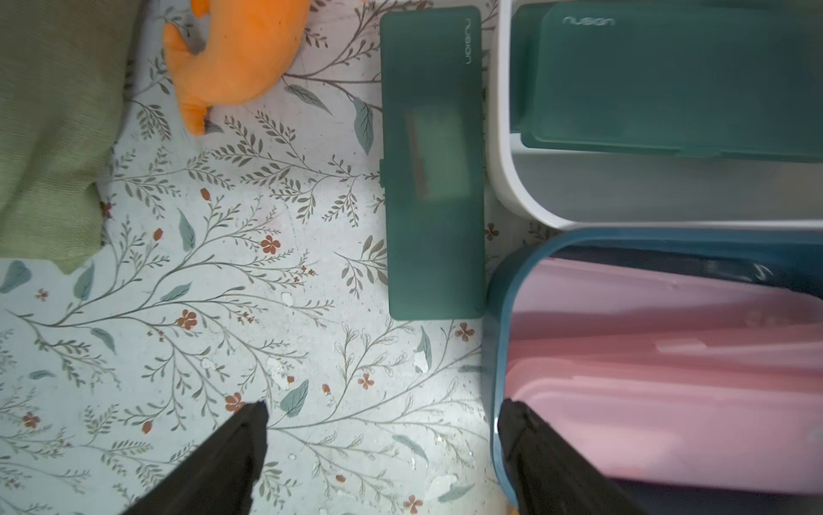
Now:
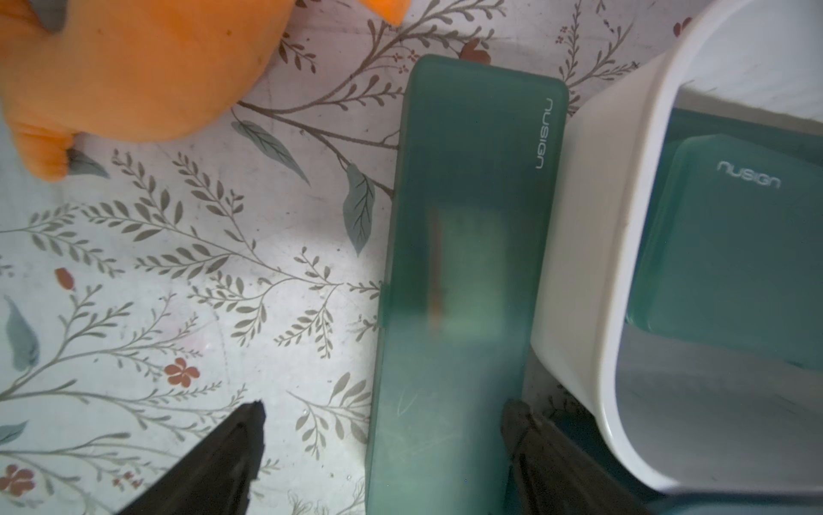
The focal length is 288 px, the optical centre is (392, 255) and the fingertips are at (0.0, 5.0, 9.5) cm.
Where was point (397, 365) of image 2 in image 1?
[397, 226]
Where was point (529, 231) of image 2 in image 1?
[472, 108]
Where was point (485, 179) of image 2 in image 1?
[436, 80]
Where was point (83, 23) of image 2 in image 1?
[217, 37]
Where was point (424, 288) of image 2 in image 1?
[409, 169]
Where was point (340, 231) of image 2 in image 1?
[354, 140]
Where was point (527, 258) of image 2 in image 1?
[474, 126]
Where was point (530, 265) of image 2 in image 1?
[477, 131]
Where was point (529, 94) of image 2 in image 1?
[456, 19]
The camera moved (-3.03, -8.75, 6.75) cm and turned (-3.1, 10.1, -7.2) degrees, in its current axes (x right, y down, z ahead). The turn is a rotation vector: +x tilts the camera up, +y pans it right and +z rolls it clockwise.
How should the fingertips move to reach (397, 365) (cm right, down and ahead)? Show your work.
Same point in image 1: (397, 226)
Lens distortion: small
Without the rotation = (397, 226) rotated by (3.1, -10.1, 7.2) degrees = (351, 207)
Parallax in y = 207 - 365 = -158 px
Pixels from centre = 207 - 255 = -48 px
Depth = (focal length · move down - pixels from centre · move ahead) / parallax = (288 · (-8.75) - (-48) · 6.75) / (-158) = (-2520 - (-324)) / (-158) = -2196 / (-158) = 13.9 cm
Right of the camera ≈ 0.3 cm
Down from the camera ≈ 5.0 cm
From the fingertips = (right, down, depth) - fingertips = (0.3, 5.0, 13.9) - (0.0, 5.0, 9.5) = (0.3, 0.0, 4.4) cm
Would the fingertips close on that exact spot? no
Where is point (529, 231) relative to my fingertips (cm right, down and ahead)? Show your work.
Same point in image 1: (472, 108)
Lens distortion: small, but non-square pixels can throw off triangulation
Estimated depth ≈ 12.9 cm
Right of the camera = (x - centre x) · depth / focal length = (529 - 392) · 12.9 / 288 = 6.1 cm
Down from the camera = (y - centre y) · depth / focal length = (231 - 255) · 12.9 / 288 = -1.1 cm
From the fingertips = (right, down, depth) - fingertips = (6.1, -1.1, 12.9) - (0.0, 5.0, 9.5) = (6.1, -6.1, 3.4) cm
Would the fingertips close on that exact spot? no
